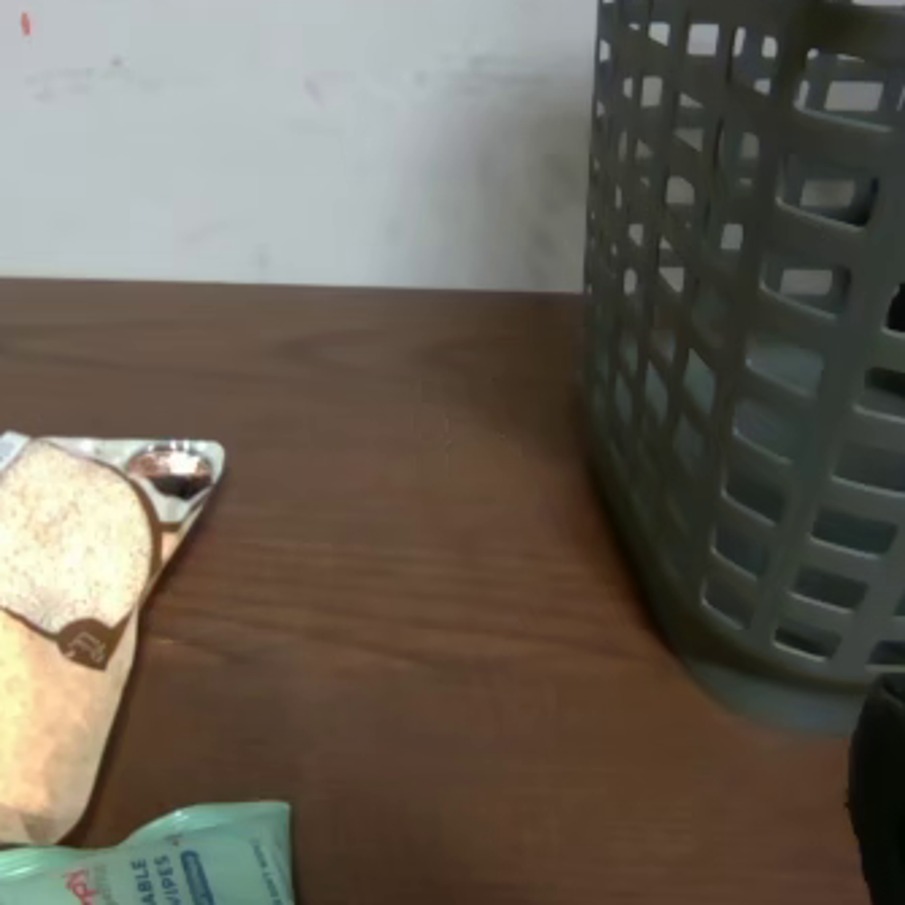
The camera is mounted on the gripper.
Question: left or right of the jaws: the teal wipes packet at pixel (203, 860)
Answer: Left

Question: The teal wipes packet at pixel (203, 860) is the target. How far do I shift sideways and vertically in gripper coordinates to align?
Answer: Left by 3.8cm, then down by 12.8cm

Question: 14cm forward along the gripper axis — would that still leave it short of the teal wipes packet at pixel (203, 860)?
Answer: No

